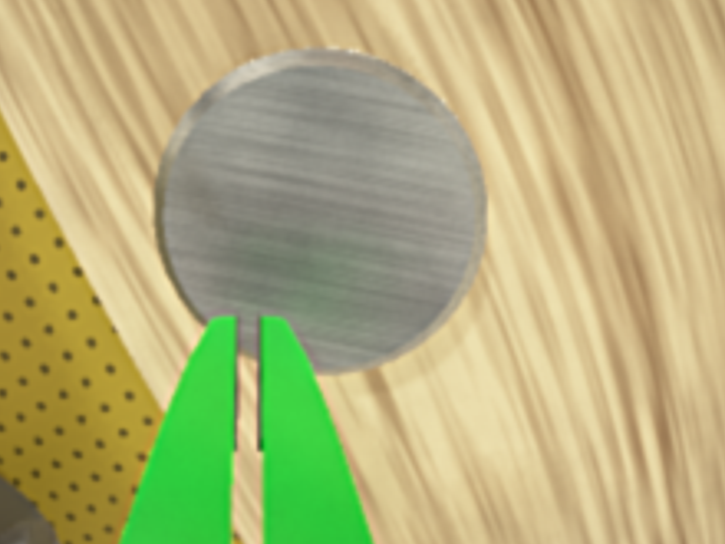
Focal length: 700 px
Between the can seen at (x=321, y=206) and the point at (x=80, y=453), the object deeper in the scene is the point at (x=80, y=453).
In camera coordinates, the point at (x=555, y=463) has a depth of 23 centimetres.
The distance from the can seen at (x=321, y=206) to the point at (x=80, y=453) is 14 centimetres.
When the point at (x=370, y=417) and the point at (x=225, y=84) are compared by distance to the camera, the closer is the point at (x=225, y=84).
Between the point at (x=8, y=123) and the point at (x=403, y=146), the one closer to the camera is the point at (x=403, y=146).
